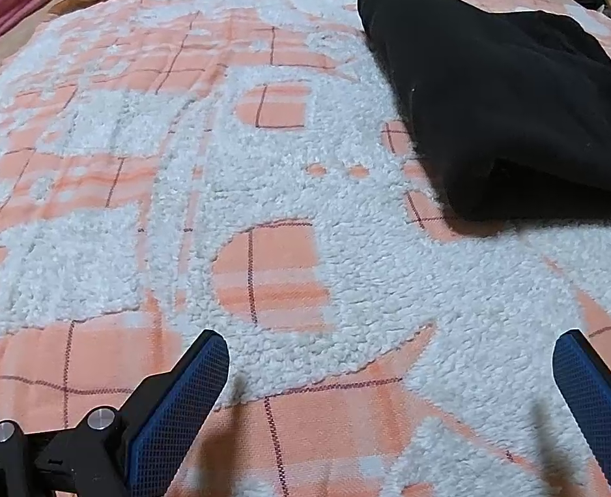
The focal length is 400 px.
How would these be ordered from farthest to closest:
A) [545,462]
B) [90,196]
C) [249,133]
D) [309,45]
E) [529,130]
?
[309,45]
[249,133]
[90,196]
[529,130]
[545,462]

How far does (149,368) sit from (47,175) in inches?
5.63

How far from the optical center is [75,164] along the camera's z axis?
0.204 m

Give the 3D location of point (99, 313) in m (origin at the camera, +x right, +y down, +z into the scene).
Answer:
(-0.085, 0.027, 0.147)

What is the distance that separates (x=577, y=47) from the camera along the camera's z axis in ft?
0.814

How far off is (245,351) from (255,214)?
0.067 m

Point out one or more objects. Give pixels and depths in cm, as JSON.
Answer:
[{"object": "orange-and-white blanket", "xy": [272, 268], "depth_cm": 16.3}, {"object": "black fleece garment", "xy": [526, 118], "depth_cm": 15.6}]

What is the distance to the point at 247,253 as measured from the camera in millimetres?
168

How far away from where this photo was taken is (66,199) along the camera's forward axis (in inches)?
7.37

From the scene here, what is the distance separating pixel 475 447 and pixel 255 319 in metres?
0.091

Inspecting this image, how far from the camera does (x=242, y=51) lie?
0.286 metres

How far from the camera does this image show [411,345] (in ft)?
0.462

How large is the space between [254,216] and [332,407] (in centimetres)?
9.1

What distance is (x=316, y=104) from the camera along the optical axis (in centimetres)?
24.1

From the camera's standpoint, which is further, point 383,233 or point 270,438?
point 383,233

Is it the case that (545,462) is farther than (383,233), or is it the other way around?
(383,233)

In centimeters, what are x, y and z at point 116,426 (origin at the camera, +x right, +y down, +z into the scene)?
(-4.2, 3.8, 7.3)

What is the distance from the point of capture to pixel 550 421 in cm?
11.8
